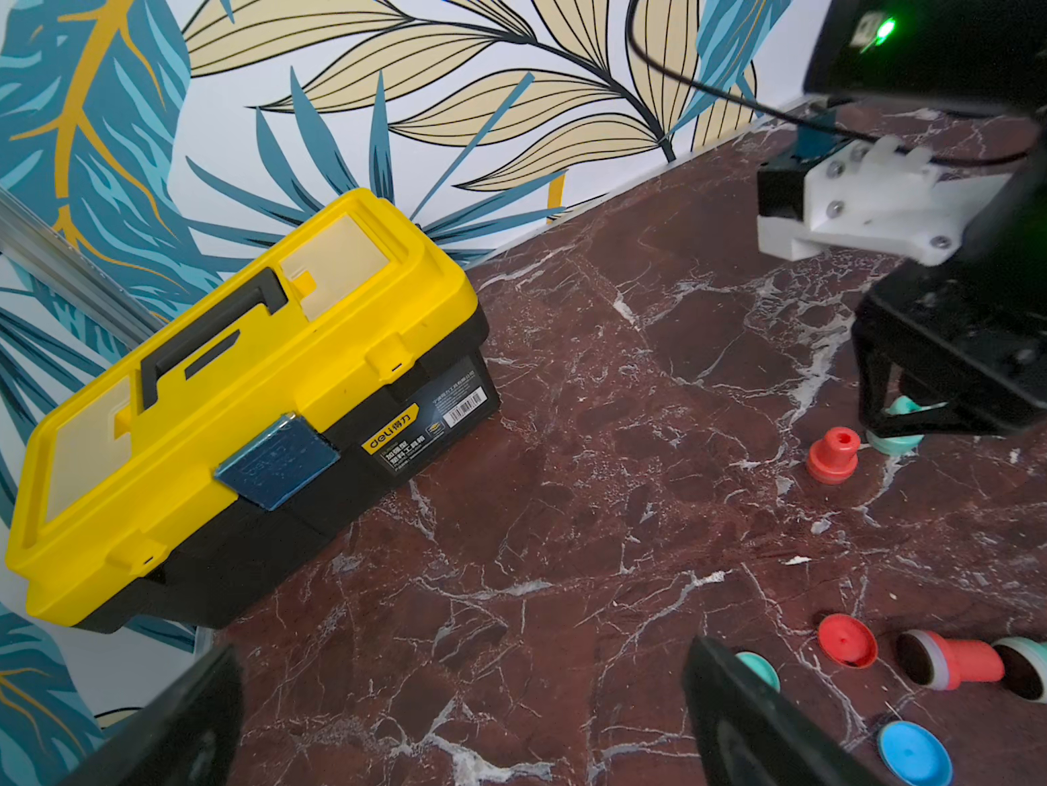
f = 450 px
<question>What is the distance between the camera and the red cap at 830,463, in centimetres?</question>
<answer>29.8</answer>
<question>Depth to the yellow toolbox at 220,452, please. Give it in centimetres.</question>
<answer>29.9</answer>
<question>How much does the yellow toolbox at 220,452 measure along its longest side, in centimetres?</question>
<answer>35.3</answer>
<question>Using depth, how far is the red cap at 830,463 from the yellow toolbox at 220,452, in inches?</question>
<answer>15.8</answer>
